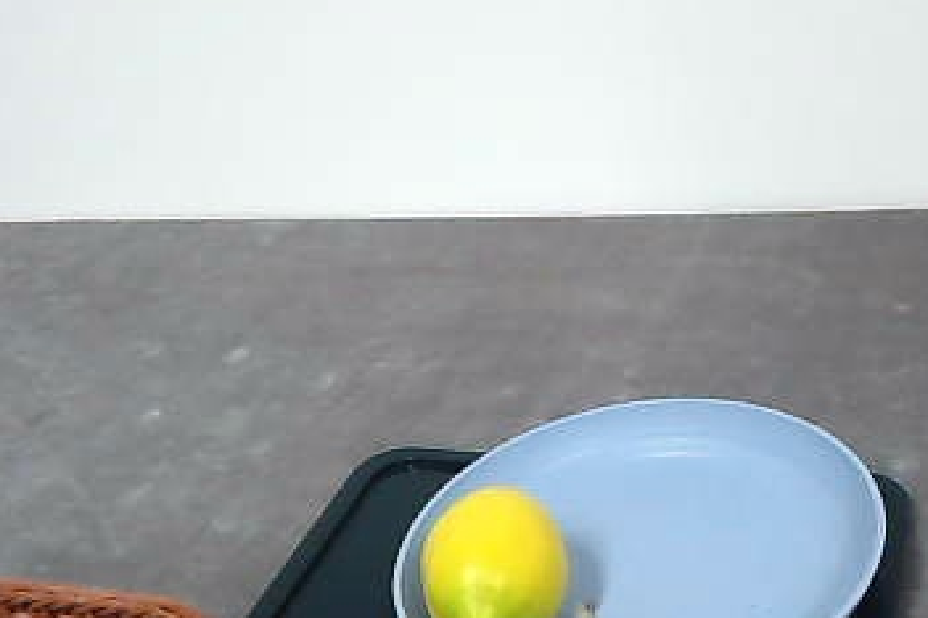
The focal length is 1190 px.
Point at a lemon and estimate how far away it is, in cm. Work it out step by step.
Position in the image: (495, 555)
Endpoints: (431, 614), (555, 524)
Size in the image = sqrt((555 - 431)**2 + (614 - 524)**2) = 153 px
Actual size ~ 5.9 cm
Distance = focal length * actual size / size in the image = 1190 * 5.9 / 153 = 45.9 cm
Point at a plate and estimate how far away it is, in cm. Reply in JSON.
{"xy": [725, 526], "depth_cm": 50.4}
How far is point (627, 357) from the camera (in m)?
0.657
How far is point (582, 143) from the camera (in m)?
0.801
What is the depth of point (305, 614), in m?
0.509
